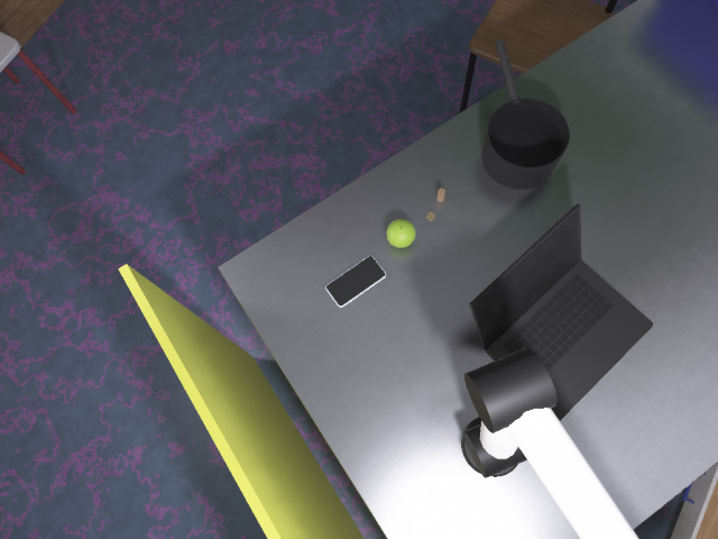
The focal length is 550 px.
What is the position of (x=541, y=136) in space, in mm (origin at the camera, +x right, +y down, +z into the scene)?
(489, -357, 1486)

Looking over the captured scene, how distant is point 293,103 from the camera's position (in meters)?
2.65

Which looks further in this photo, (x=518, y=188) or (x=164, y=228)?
(x=164, y=228)

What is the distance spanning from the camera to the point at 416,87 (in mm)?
2633

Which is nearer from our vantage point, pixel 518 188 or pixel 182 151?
pixel 518 188

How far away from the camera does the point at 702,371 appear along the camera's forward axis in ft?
4.15

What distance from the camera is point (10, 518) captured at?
6.922 feet

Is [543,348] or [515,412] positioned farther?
[543,348]

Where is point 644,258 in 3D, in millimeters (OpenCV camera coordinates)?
(702, -26, 1361)

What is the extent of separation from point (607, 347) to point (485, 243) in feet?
1.23

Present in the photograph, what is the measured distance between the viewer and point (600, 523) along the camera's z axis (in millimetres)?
832

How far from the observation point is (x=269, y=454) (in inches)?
53.79

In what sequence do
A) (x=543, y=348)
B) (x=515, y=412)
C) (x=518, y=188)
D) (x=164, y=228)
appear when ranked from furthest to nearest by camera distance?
(x=164, y=228) > (x=518, y=188) > (x=543, y=348) > (x=515, y=412)

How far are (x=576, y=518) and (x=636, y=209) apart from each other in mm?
857

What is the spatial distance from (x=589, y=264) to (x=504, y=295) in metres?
0.30

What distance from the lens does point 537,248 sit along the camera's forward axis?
3.903ft

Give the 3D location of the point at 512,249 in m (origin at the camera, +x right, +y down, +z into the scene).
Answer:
(0.385, -0.049, 1.390)

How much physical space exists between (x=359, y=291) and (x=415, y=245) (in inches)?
7.41

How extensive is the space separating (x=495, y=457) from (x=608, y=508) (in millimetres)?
279

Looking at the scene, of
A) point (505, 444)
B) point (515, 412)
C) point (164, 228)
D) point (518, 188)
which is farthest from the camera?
point (164, 228)

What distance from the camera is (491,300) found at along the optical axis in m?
1.19

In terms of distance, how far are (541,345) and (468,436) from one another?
31.0 centimetres

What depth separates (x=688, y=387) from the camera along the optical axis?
4.119ft
